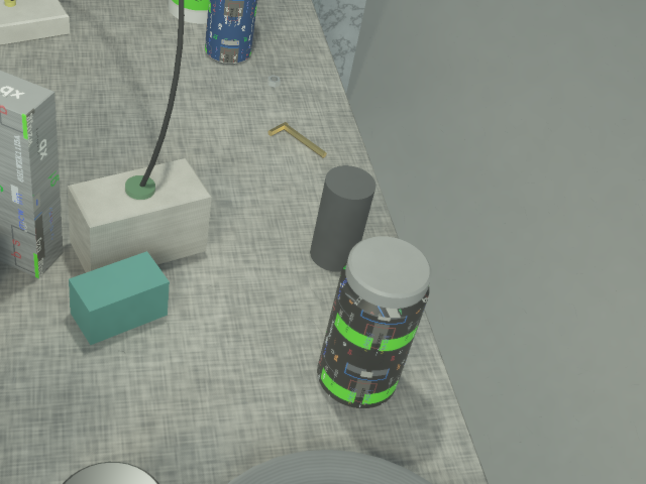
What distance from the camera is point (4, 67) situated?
0.989 metres

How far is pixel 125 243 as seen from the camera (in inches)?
30.75

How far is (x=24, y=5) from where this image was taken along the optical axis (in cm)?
103.1

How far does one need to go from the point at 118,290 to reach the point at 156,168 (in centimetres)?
12.3

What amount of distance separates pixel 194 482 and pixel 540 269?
1.654 m

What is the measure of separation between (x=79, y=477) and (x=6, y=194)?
0.272 m

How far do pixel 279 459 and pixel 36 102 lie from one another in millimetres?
316

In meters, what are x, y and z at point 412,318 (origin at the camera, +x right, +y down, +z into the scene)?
(0.064, 0.055, 0.675)

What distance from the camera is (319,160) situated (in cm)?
96.0

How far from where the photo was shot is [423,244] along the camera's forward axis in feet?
7.259

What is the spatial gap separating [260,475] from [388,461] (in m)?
0.096

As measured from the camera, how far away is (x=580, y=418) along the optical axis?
1.919 metres

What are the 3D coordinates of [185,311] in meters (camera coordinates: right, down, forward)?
(-0.117, 0.059, 0.791)

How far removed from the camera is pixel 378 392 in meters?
0.730

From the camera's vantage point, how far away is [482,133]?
2563 millimetres

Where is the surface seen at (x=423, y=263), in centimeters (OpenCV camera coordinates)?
(7.3, 1.6, 68.0)

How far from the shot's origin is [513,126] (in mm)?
2608
